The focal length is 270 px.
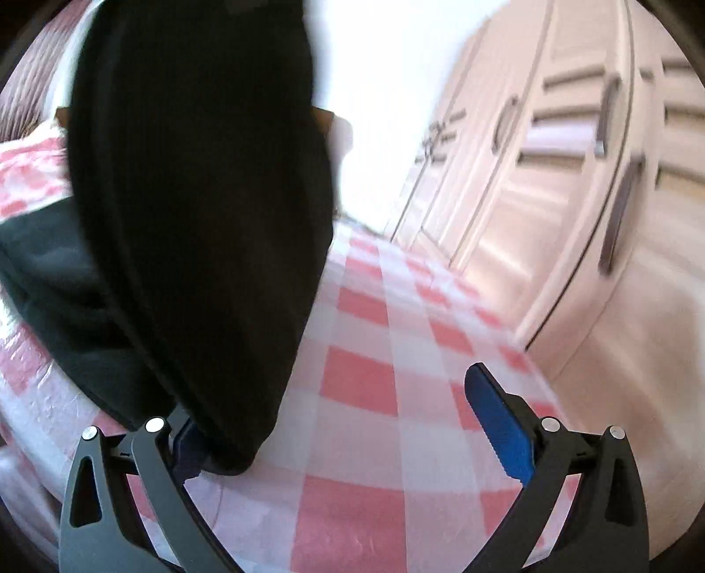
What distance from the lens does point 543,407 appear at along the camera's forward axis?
0.794ft

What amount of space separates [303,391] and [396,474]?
0.272 feet

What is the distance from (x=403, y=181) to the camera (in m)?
1.658

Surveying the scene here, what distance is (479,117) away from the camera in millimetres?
745

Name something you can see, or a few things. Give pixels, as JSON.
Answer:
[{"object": "pants", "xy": [198, 212]}]

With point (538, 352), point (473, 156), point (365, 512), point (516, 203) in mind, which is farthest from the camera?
point (473, 156)

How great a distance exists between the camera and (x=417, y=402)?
0.200m

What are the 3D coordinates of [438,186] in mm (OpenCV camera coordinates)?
(336, -421, 988)

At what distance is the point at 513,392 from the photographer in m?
0.252

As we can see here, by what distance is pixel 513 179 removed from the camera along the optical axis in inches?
19.51

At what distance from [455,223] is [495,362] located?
1.789 feet

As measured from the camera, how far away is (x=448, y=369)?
25.5cm

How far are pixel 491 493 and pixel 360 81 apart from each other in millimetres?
1998

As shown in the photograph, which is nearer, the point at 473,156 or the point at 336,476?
the point at 336,476

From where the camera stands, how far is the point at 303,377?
7.20 inches

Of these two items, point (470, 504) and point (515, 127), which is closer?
point (470, 504)

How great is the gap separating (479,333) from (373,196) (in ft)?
5.123

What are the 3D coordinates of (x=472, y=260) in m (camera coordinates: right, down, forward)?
(0.277, -0.074, 0.592)
